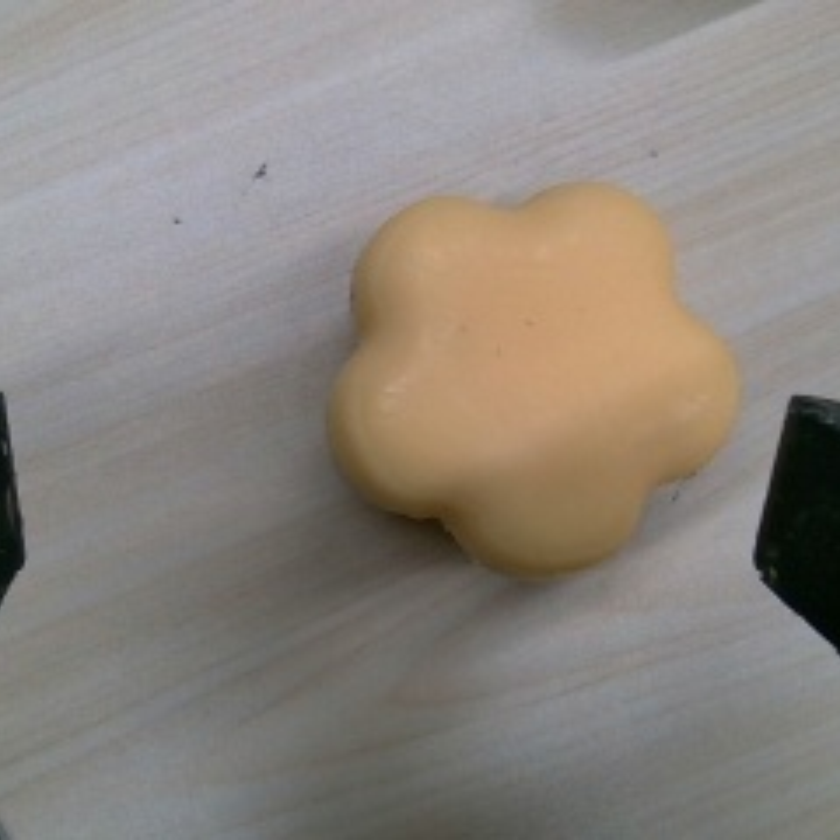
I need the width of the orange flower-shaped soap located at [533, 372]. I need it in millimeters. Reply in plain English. Side to side, the width of the orange flower-shaped soap located at [533, 372] is about 63 mm.
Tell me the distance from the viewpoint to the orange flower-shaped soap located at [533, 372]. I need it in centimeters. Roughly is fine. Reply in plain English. The range from the camera to the orange flower-shaped soap located at [533, 372] is 12 cm.
